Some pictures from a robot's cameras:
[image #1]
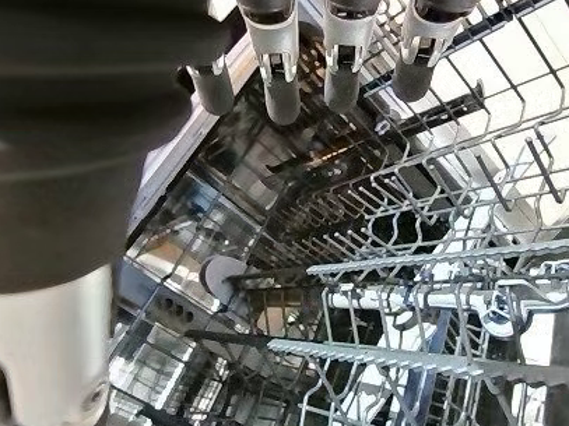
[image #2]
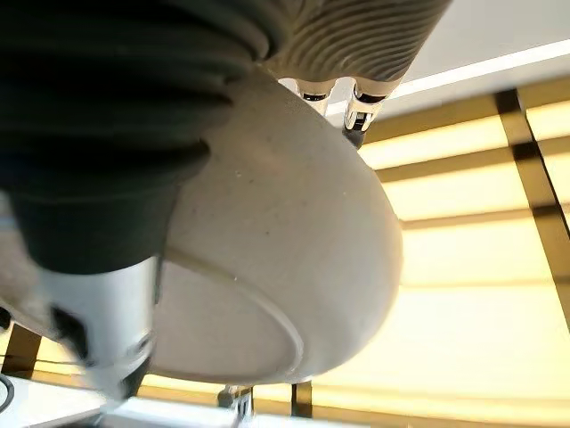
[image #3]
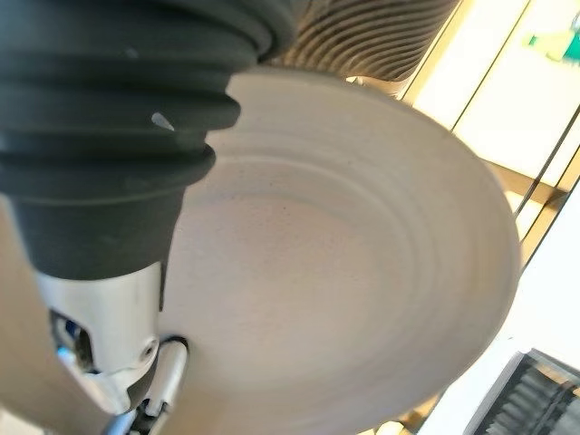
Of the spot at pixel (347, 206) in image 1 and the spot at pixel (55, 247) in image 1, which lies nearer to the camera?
the spot at pixel (55, 247) in image 1
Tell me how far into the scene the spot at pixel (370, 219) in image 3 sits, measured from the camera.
about 13.8 cm
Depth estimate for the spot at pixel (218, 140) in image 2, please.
about 8.5 cm
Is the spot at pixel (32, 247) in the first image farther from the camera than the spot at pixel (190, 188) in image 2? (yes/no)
no
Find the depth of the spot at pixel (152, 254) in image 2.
about 8.1 cm
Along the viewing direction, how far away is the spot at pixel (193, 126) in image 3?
about 5.9 cm
